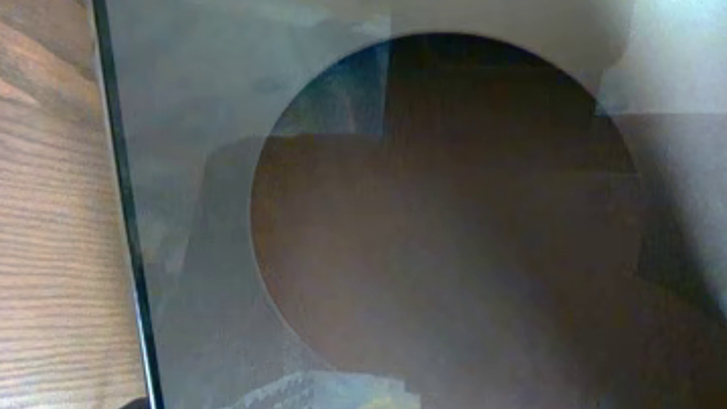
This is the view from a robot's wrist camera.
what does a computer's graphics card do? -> it handles drawing the images and video that show up on the screen.
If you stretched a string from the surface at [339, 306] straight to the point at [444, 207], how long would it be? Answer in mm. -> I'd say 19 mm.
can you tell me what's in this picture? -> a close-up of a glossy, reflective panel with a big dark circle on it, next to a strip of wood grain on the left.
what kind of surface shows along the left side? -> light brown wood grain
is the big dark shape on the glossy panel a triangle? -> no, it's round
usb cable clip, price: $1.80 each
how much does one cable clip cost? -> one cable clip costs $1.80.
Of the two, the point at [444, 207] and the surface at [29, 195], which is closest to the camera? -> The point at [444, 207] sits closer.
